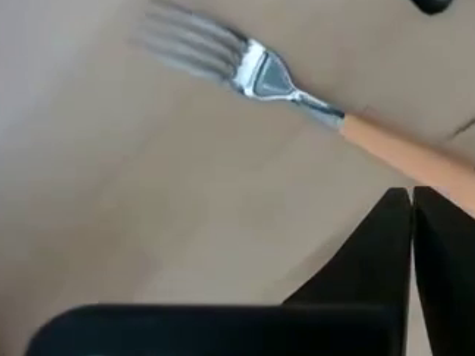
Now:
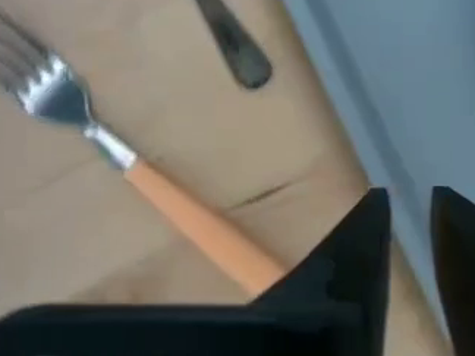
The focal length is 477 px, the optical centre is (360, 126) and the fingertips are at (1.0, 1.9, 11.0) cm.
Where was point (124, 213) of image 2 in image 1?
[347, 165]
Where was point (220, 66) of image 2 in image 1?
out of view
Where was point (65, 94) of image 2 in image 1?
[266, 69]
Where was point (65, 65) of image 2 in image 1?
[261, 44]
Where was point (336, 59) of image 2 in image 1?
out of view
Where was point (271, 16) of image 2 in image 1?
out of view
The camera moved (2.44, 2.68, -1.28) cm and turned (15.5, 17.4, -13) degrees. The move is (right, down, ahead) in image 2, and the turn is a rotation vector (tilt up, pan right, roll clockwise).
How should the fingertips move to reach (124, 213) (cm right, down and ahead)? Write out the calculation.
In image 1: (347, 165)
Lens distortion: small
Corrected for the turn = (347, 165) rotated by (-15.5, -17.4, 13) degrees = (165, 285)
Shift in y = 285 - 213 = 72 px
Pixels from centre = 285 - 126 = 159 px
Depth = (focal length · move down - pixels from centre · move ahead) / shift = (477 · 2.68 - 159 · (-1.28)) / 72 = (1278.36 - (-203.52)) / 72 = 1481.88 / 72 = 20.6 cm
Right of the camera = (x - centre x) · depth / focal length = (124 - 360) · 20.6 / 477 = -10.2 cm
Down from the camera = (y - centre y) · depth / focal length = (213 - 126) · 20.6 / 477 = 3.8 cm
From the fingertips = (right, down, depth) - fingertips = (-10.2, 3.8, 20.6) - (1.0, 1.9, 11.0) = (-11.2, 1.9, 9.6) cm
Would closing now pinch that exact spot? no
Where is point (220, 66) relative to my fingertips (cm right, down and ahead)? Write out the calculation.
In image 1: out of view, so can't triangulate
Estimated depth ≈ 21.7 cm
Right of the camera = (x - centre x) · depth / focal length = (220 - 360) · 21.7 / 477 = -6.4 cm
Down from the camera = (y - centre y) · depth / focal length = (66 - 126) · 21.7 / 477 = -2.7 cm
From the fingertips = (right, down, depth) - fingertips = (-6.4, -2.7, 21.7) - (1.0, 1.9, 11.0) = (-7.4, -4.6, 10.7) cm
Would closing now pinch that exact spot? no
